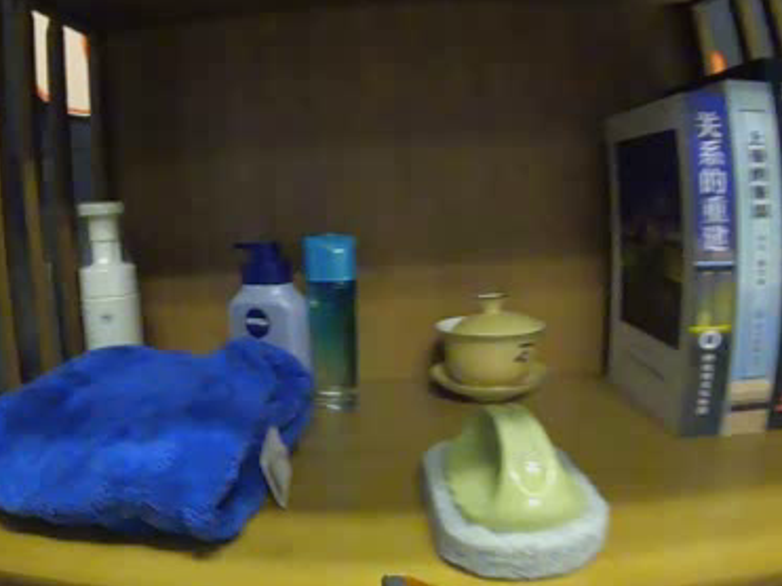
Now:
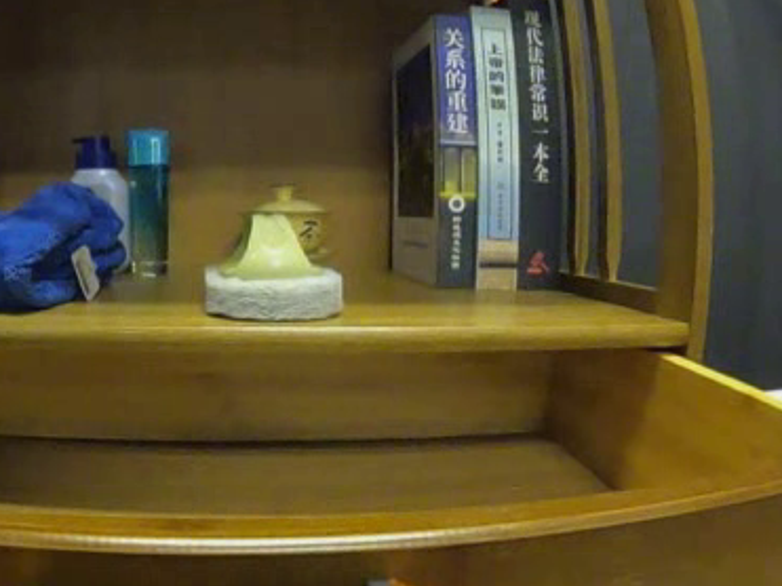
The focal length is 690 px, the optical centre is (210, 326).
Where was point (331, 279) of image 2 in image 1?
[598, 519]
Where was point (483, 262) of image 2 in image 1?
[732, 405]
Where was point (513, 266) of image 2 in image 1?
[764, 406]
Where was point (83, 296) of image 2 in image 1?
[274, 499]
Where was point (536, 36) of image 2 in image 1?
out of view
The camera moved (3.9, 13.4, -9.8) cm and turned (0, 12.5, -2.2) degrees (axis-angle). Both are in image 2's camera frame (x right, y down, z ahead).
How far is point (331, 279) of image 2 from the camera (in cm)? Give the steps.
In image 1: (598, 519)
Lens distortion: too large to triangulate
Depth by eye ≈ 39.1 cm
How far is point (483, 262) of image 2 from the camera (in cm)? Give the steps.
In image 1: (732, 405)
Lens distortion: too large to triangulate
Depth by eye ≈ 53.1 cm
